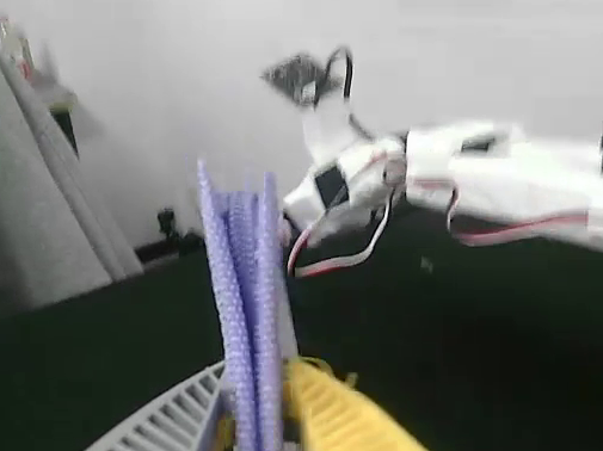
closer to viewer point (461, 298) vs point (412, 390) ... point (412, 390)
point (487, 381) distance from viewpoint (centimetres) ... 42.3
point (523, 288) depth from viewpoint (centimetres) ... 53.4
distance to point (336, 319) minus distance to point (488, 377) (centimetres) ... 7.8
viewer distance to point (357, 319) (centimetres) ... 50.4
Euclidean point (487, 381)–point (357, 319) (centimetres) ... 12.5
